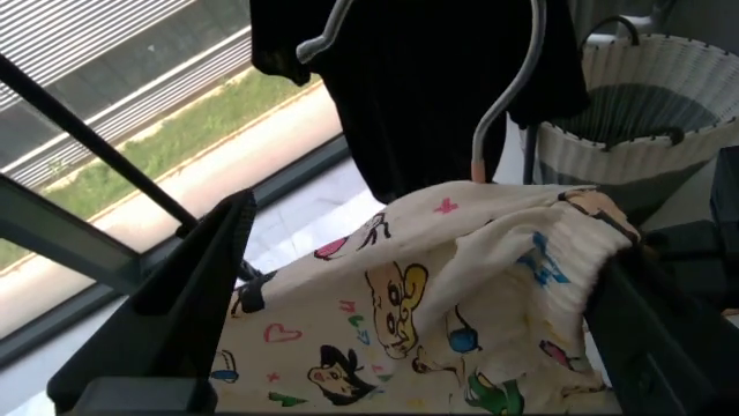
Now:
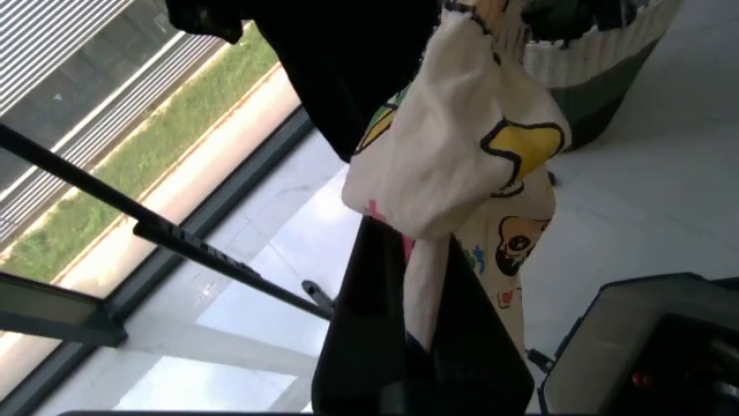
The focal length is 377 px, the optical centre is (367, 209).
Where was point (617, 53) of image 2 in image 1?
[659, 167]
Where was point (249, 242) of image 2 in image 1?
[275, 236]
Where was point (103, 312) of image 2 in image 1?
[137, 266]
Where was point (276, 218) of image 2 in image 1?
[304, 223]
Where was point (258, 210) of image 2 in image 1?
[290, 210]
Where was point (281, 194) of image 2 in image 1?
[314, 202]
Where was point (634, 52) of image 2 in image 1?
[679, 168]
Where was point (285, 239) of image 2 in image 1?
[307, 244]
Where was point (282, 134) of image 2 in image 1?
[330, 147]
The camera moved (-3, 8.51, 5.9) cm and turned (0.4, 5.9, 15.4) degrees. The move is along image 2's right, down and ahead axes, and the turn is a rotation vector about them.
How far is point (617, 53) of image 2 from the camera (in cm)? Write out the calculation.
Match in image 1: (659, 167)
Lens distortion: small
With the camera's turn undone = (659, 167) rotated by (-0.4, -5.9, -15.4) degrees = (582, 107)
Parallax in y = 107 - 53 = 54 px
Pixels from centre = 107 - 209 = -102 px
Depth = (focal length * move down - pixels from centre * move ahead) / parallax = (377 * 8.51 - (-102) * 5.9) / 54 = (3208.27 - (-601.8)) / 54 = 3810.07 / 54 = 70.6 cm
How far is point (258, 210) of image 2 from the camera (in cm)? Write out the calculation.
Match in image 1: (290, 210)
Lens distortion: small
With the camera's turn undone = (290, 210) rotated by (-0.4, -5.9, -15.4) degrees = (252, 239)
Parallax in y = 239 - 210 = 29 px
Pixels from centre = 239 - 209 = 30 px
Depth = (focal length * move down - pixels from centre * move ahead) / parallax = (377 * 8.51 - 30 * 5.9) / 29 = (3208.27 - 177) / 29 = 3031.27 / 29 = 104.5 cm
